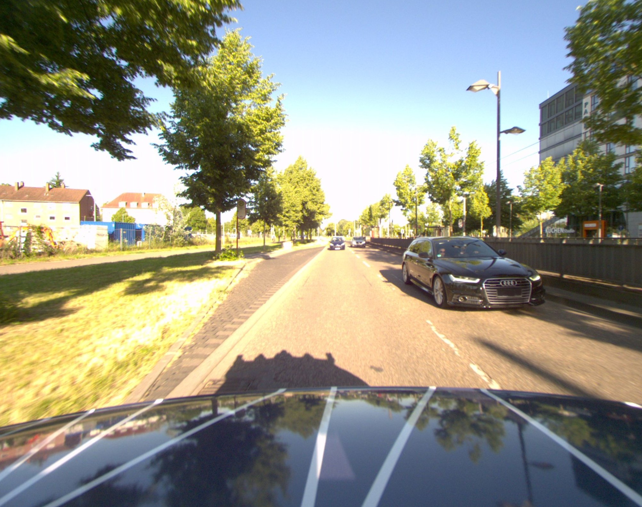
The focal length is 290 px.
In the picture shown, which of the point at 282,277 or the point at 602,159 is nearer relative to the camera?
the point at 282,277

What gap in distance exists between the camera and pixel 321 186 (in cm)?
4379

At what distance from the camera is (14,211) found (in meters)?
68.5

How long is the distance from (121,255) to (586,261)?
2517cm

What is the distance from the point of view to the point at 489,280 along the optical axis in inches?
238

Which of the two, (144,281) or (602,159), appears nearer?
(144,281)

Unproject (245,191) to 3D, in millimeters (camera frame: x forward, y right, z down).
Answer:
(15183, -3854, -3252)

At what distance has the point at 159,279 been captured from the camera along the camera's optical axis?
10233 mm

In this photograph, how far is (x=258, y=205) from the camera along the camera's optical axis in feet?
85.4

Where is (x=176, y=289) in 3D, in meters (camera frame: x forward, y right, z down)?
(8.50, -4.07, 1.01)

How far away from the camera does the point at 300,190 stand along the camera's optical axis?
4015 centimetres

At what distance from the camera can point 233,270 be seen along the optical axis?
11907 mm

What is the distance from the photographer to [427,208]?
54.0 meters

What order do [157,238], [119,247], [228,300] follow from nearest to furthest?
[228,300] → [119,247] → [157,238]

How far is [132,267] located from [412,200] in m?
20.5

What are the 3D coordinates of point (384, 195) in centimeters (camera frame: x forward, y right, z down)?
(3425, 768, -700)

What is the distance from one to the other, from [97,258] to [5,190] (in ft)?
256

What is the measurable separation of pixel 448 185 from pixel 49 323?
48.9 feet

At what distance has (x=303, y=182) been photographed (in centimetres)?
4260

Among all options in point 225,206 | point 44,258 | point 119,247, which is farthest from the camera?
point 119,247

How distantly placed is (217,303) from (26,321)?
3.24 m

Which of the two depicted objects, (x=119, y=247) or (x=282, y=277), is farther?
(x=119, y=247)

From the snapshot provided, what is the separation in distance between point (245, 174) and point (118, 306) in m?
8.49
